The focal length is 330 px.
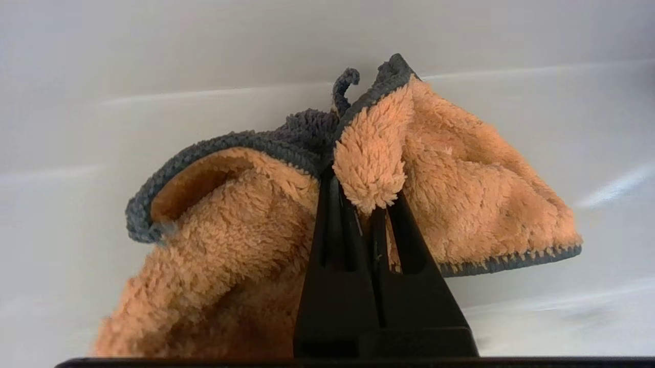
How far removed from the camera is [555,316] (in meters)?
0.233

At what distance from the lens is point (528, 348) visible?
22.4 cm

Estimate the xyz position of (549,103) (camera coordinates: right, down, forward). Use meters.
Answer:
(0.127, -0.049, 0.188)

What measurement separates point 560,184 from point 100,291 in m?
0.271

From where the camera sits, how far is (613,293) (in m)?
0.238

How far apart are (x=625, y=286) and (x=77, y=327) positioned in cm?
36.1

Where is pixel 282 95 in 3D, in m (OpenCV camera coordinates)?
(-0.025, -0.052, 0.185)

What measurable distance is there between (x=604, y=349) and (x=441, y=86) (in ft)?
0.693

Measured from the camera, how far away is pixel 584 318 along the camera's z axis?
233 mm

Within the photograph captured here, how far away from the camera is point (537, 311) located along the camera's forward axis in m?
0.234

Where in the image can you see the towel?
(471, 188)

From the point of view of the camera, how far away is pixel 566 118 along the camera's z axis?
18.5cm

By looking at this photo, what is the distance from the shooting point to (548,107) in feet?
0.614

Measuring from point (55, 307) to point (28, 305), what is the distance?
0.054ft

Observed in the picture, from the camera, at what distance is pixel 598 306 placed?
23.5cm
